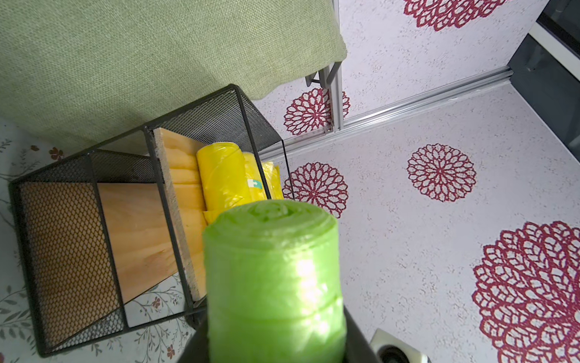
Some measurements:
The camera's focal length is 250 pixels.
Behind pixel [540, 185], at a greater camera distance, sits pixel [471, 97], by 5.3 inches.
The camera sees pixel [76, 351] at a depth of 10.4 inches.
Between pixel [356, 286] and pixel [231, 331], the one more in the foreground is pixel [231, 331].
